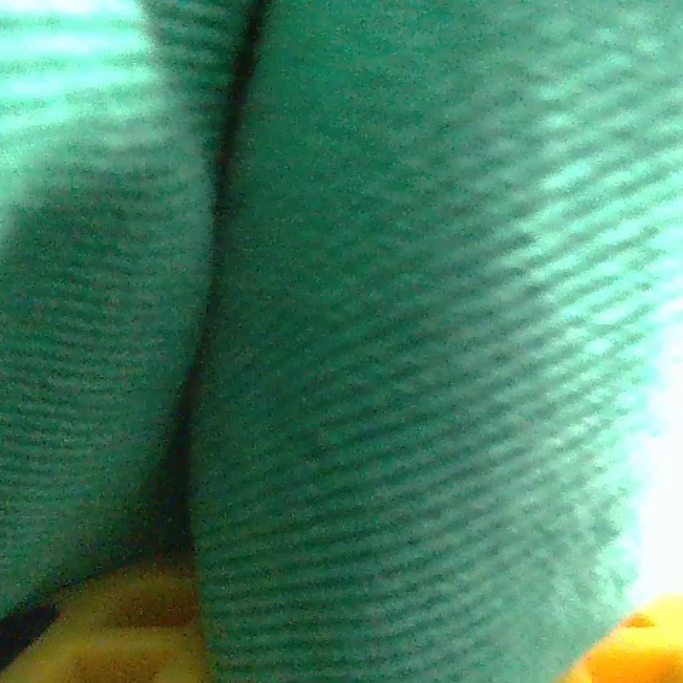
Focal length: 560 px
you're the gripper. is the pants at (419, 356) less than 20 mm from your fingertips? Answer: No
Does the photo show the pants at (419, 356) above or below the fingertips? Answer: Above
